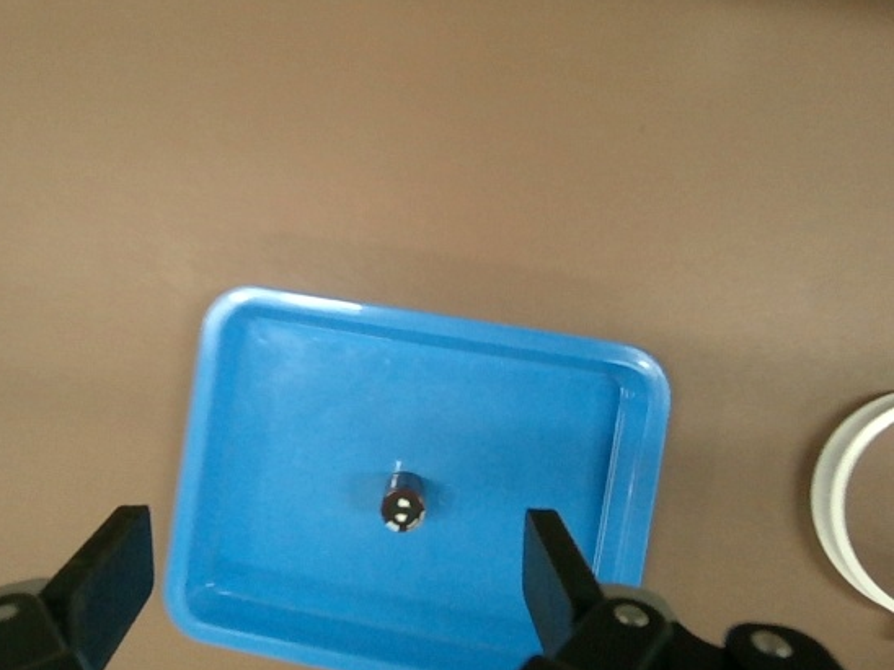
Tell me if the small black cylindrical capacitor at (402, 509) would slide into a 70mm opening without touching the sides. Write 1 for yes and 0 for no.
1
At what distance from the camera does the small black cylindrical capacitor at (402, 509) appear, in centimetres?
Its depth is about 42.5cm.
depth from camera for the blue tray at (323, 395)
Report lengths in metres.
About 0.477m from the camera.
